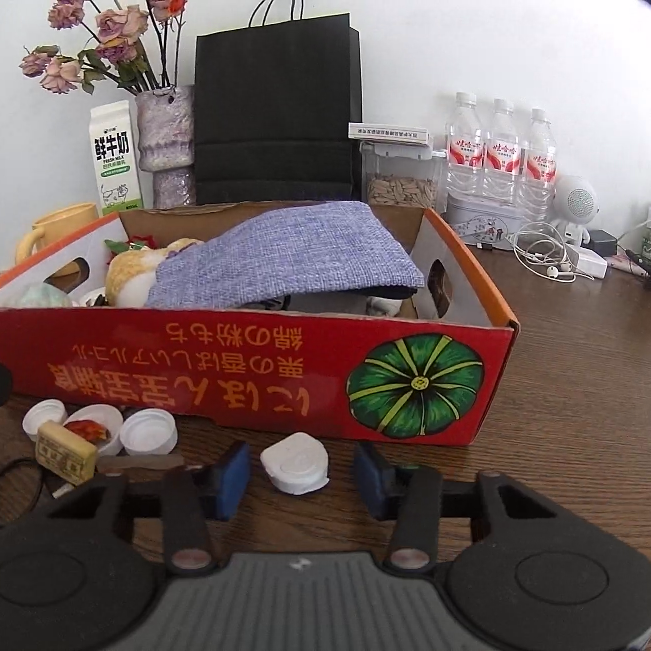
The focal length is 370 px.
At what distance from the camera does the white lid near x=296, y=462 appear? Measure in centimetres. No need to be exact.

15 cm

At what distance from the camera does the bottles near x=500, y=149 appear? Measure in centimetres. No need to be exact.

44 cm

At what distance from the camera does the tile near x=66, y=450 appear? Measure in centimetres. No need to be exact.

14 cm

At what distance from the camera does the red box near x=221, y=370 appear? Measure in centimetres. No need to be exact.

16 cm

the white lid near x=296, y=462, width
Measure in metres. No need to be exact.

0.03 m

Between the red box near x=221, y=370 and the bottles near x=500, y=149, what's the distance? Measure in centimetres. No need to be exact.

54 cm

